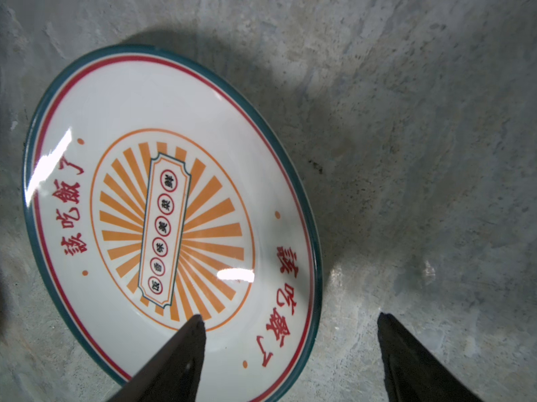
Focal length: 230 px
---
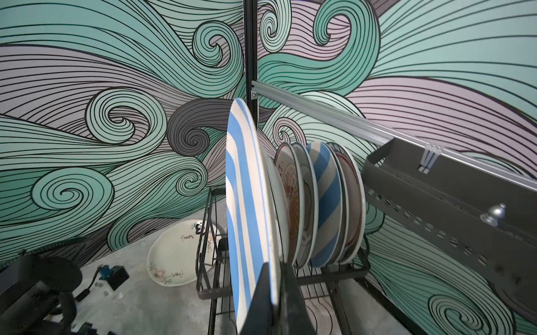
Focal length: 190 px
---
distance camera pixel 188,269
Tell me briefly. Pixel 188,269 sits about 516 millimeters away.
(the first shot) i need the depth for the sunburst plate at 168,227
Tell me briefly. I'd estimate 150 millimeters.
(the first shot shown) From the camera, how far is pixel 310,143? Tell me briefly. Somewhere near 109 millimeters.
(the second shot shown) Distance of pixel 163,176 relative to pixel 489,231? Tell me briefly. It's about 722 millimeters.
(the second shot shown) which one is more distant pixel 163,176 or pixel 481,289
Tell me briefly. That would be pixel 163,176.
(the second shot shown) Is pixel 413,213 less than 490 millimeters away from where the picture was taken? yes
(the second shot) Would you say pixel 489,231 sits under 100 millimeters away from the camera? no
